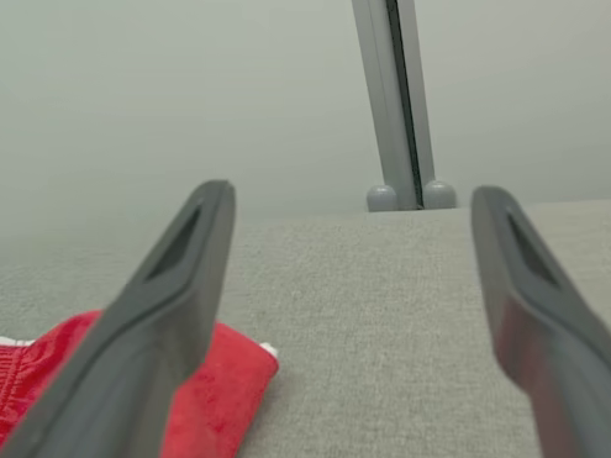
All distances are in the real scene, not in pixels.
<question>Length of the straight line joining the spot at pixel <523, 10> and the spot at pixel <96, 124>? Use a full sentence.</question>
<answer>The estimated distance from the spot at pixel <96, 124> to the spot at pixel <523, 10> is 542 mm.</answer>
<question>Which object lies further away from the lens, the spot at pixel <211, 36> or the spot at pixel <96, 124>? Use a full sentence.</question>
<answer>Of the pair the spot at pixel <211, 36> and the spot at pixel <96, 124>, the one farther out is the spot at pixel <96, 124>.</answer>
<question>depth from camera for the spot at pixel <210, 48>
Use a full sentence.</question>
<answer>As far as I can tell, the spot at pixel <210, 48> is 692 mm from the camera.</answer>
